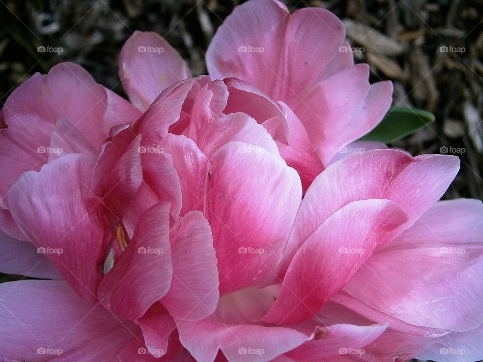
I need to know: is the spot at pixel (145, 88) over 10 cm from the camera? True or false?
true

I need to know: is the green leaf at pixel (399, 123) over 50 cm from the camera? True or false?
false

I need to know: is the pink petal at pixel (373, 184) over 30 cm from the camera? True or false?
false

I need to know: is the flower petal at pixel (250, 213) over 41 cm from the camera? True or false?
false

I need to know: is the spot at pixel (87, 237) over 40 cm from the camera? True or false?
false

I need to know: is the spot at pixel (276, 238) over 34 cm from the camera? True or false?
false

